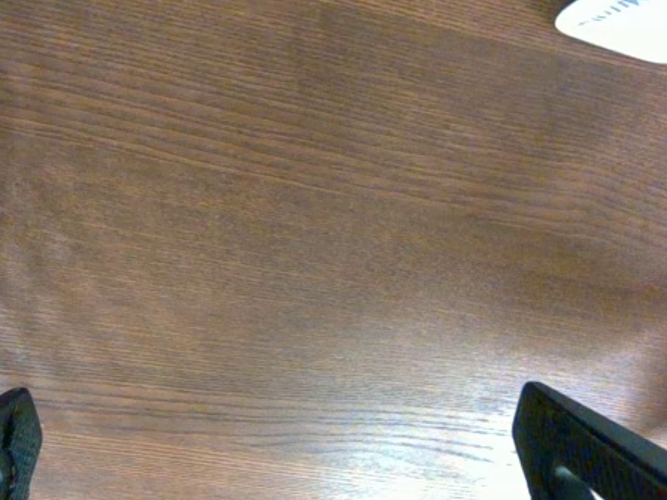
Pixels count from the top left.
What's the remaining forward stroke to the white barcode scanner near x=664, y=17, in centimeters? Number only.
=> 20.3
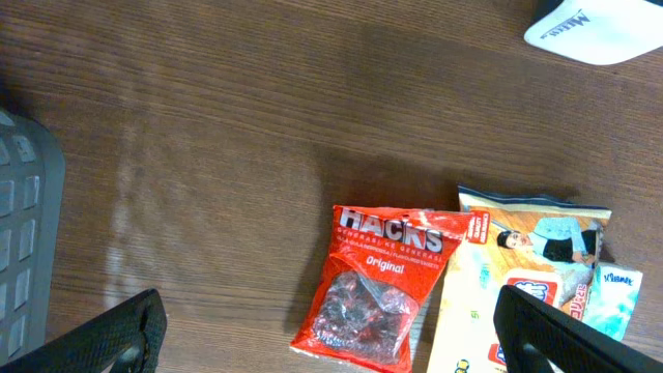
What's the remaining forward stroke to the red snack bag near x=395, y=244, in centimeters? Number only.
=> 15.7
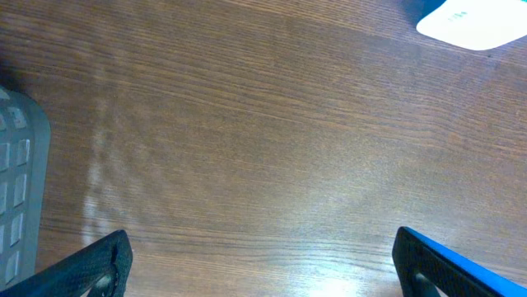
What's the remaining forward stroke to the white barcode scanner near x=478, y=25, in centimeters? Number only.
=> 20.3
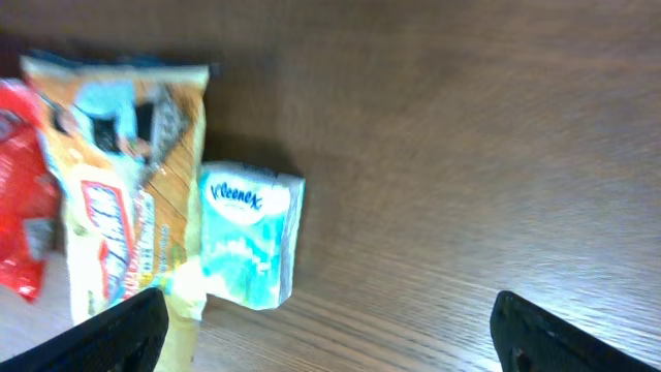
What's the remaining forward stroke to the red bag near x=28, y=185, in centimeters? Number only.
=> 14.8
